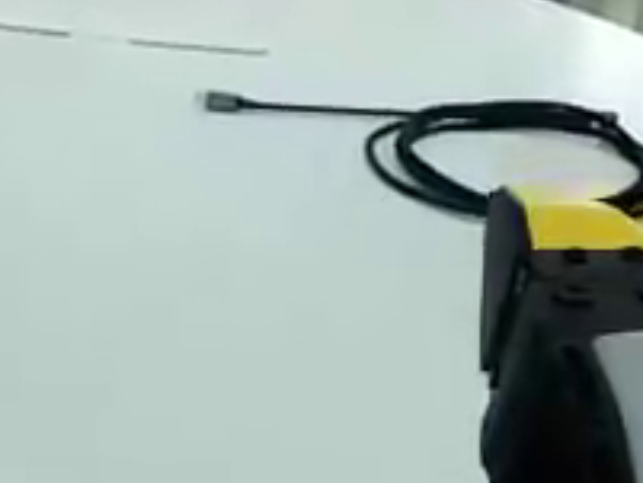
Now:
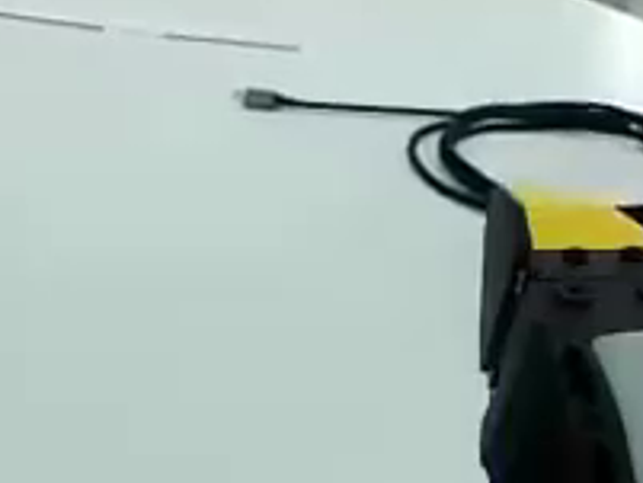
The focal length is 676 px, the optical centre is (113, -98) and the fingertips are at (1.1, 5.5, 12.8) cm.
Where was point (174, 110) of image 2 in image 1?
[145, 114]
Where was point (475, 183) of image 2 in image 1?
[433, 181]
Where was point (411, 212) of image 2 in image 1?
[373, 211]
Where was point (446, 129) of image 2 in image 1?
[403, 128]
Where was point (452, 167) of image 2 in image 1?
[409, 166]
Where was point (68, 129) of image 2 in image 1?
[37, 134]
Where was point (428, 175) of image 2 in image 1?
[386, 174]
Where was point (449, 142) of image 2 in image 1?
[406, 141]
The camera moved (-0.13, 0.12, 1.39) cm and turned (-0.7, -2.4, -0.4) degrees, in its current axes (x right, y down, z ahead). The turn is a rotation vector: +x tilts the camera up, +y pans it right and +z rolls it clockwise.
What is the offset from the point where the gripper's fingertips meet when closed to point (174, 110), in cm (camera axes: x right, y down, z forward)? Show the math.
In image 1: (145, 114)
Lens distortion: small
With the camera's turn undone = (145, 114) rotated by (0.7, 2.4, 0.4) degrees = (172, 106)
Parallax in y = 106 - 110 = -4 px, too small to triangulate
Estimated depth ~ 37.2 cm
Right of the camera ~ 3.5 cm
Down from the camera ~ 11.8 cm
Offset = (right, down, depth) - fingertips = (3.5, 11.8, 37.2) - (1.1, 5.5, 12.8) = (2.4, 6.3, 24.4) cm
Would closing now pinch that exact spot? no
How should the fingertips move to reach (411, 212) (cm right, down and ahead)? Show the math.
In image 1: (373, 211)
Lens distortion: too large to triangulate
Estimated depth ~ 23.2 cm
Right of the camera ~ 11.9 cm
Down from the camera ~ 12.5 cm
Offset = (right, down, depth) - fingertips = (11.9, 12.5, 23.2) - (1.1, 5.5, 12.8) = (10.8, 7.0, 10.4) cm
Would closing now pinch that exact spot? no
